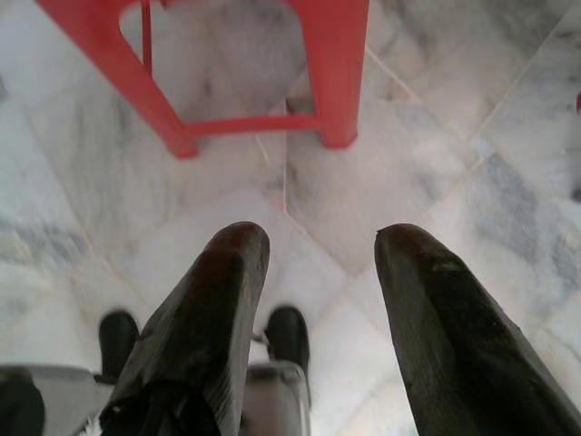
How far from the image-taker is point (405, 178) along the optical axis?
0.64 m

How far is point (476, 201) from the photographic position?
63.3 centimetres

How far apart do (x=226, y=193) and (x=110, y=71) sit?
1.005 feet

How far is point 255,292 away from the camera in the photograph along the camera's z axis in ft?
0.29

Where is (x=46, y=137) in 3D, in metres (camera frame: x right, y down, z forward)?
(-0.453, -0.143, 0.677)

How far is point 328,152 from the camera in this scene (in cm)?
64.5

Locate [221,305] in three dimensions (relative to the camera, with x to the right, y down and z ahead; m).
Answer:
(-0.012, 0.016, 0.063)

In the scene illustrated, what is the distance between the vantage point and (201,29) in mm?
671

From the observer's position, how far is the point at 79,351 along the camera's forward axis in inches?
25.51

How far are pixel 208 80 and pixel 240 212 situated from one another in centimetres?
24.9

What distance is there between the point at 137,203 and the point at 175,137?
17.8 centimetres

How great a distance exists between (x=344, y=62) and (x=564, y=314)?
0.57 meters

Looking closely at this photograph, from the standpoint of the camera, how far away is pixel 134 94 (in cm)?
41.5

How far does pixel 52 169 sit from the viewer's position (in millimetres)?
672

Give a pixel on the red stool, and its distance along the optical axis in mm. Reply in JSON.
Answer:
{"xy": [334, 68], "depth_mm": 377}
